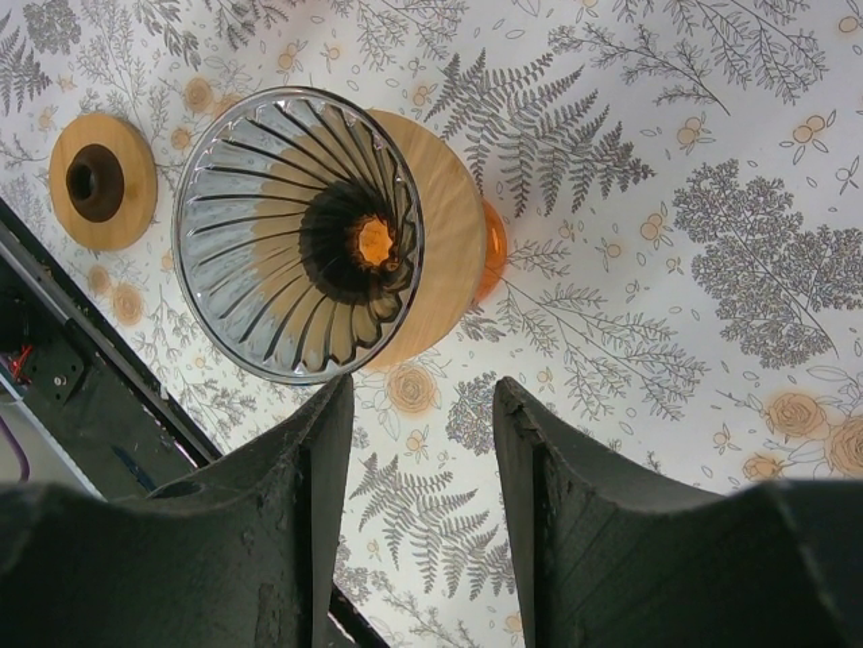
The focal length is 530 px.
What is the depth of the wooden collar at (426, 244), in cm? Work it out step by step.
Real span ≈ 9.6 cm
Opposite edges: (425, 349), (428, 132)
Apparent span = √((428 - 425)² + (349 - 132)²) = 217 px
Distance from the camera = focal length · real span / apparent span = 530 · 9.6 / 217 = 23.4 cm
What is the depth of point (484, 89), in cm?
35.7
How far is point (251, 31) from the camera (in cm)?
41.2
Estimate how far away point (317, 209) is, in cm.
25.1
